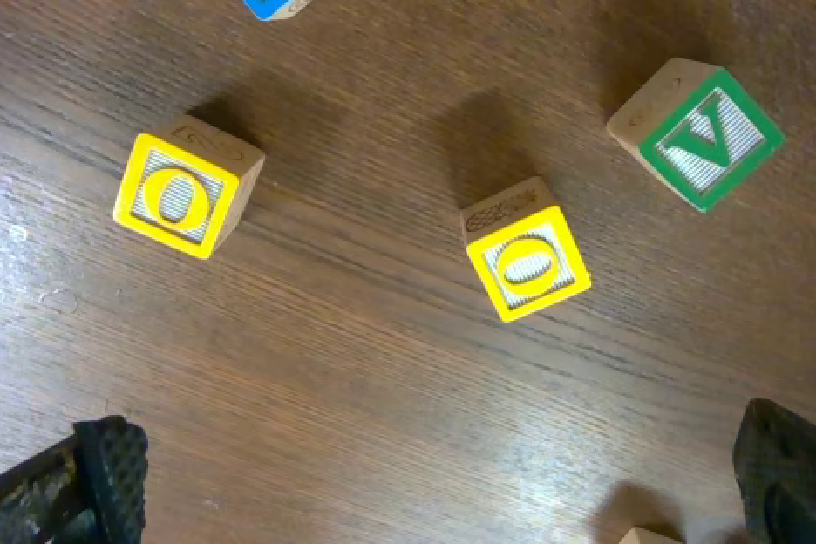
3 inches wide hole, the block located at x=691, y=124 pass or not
Yes
